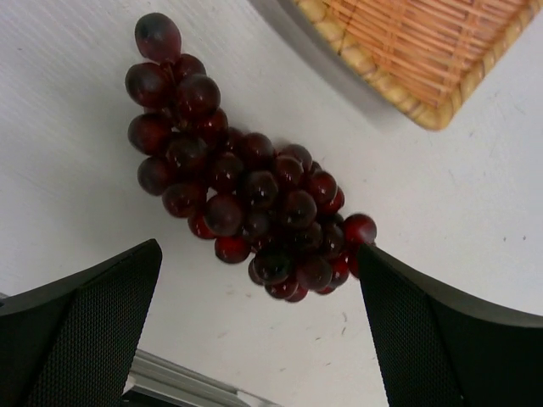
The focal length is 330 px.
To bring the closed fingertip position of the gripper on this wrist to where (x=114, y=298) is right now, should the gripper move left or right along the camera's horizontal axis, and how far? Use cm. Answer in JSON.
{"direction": "left", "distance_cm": 4.4}

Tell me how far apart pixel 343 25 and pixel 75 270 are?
8.86 inches

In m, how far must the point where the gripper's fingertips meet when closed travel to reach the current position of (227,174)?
0.037

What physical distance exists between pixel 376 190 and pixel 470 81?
0.301ft

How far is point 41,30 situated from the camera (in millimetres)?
151

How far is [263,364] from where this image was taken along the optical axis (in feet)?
1.100

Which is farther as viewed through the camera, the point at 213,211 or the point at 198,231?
the point at 198,231

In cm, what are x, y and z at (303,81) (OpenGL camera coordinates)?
(1.8, 7.1, -18.6)

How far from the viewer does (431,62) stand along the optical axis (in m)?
0.164

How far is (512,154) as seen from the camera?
0.244 meters

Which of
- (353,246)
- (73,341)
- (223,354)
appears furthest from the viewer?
(223,354)

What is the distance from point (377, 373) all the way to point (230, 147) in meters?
0.349

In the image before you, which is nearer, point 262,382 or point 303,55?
point 303,55

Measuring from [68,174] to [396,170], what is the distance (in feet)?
0.688

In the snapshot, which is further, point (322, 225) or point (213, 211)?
point (322, 225)

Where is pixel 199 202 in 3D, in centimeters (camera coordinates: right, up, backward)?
(-3.4, 0.3, -15.8)

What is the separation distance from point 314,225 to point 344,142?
0.068m

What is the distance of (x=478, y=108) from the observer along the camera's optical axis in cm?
21.6

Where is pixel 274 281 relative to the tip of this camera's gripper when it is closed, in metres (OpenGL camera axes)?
(0.008, -0.022, -0.026)

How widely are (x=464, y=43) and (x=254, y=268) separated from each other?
158 millimetres

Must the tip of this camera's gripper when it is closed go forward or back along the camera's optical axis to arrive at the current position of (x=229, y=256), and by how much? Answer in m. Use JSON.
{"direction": "forward", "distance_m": 0.029}

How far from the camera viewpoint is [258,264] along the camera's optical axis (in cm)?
17.6

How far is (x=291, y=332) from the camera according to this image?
31.5 cm

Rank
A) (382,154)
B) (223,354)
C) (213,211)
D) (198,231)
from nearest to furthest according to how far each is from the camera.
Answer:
(213,211) < (198,231) < (382,154) < (223,354)

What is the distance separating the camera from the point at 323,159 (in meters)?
0.217

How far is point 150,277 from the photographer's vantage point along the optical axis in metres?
0.139

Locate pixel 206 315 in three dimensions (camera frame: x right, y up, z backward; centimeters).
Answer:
(-5.5, -8.9, -27.8)
